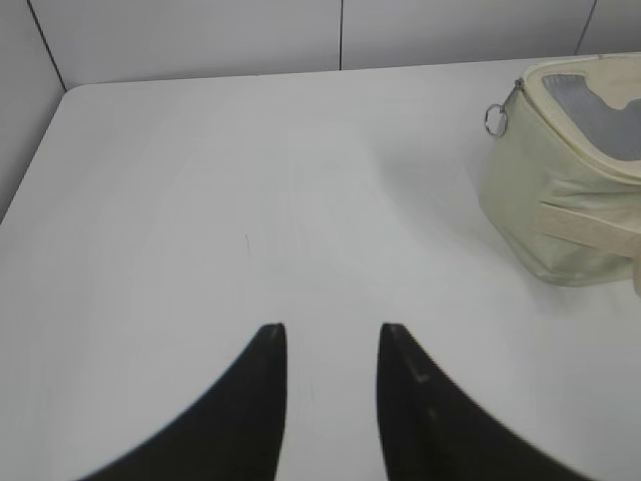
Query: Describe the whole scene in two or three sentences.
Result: A plain white surface fills most of the view, with thin dark seam lines on the pale panels around it. A beige-green fabric item with a gray mesh panel and a small ring on a loop sits at the right, cut off by the edge of the photo. Two dark, blurry gripper fingers reach in from the bottom.
Query: Depth to the bag at pixel (561, 189), please.
Result: 39.1 centimetres
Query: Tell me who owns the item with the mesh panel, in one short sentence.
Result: I can't tell who owns it from the photo.
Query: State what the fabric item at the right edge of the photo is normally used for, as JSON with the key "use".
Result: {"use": "holding and carrying things"}
